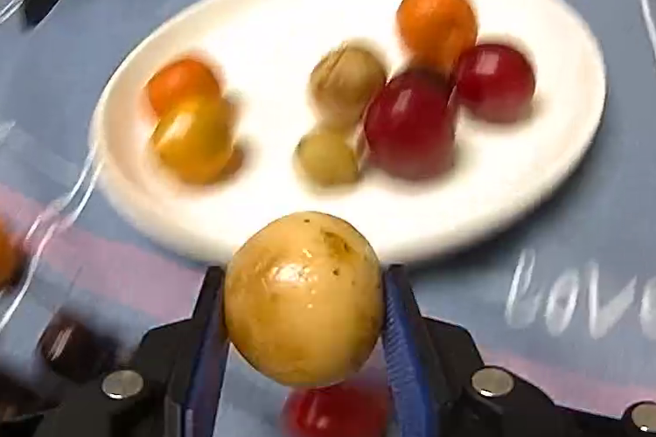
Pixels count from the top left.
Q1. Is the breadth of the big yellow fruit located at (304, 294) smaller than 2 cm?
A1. no

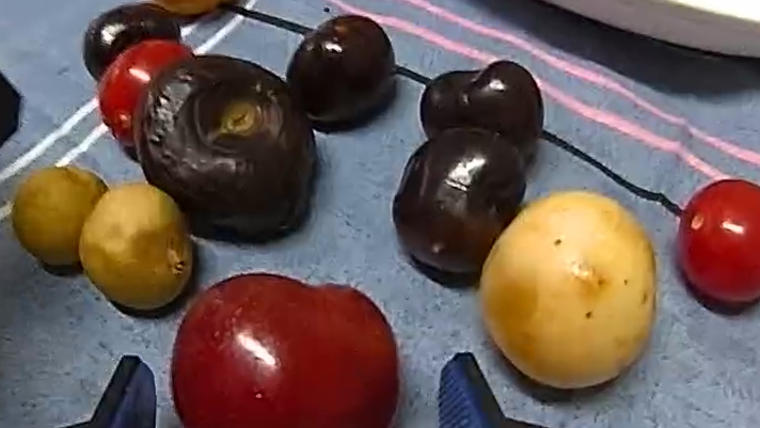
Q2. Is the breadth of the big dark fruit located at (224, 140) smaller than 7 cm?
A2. yes

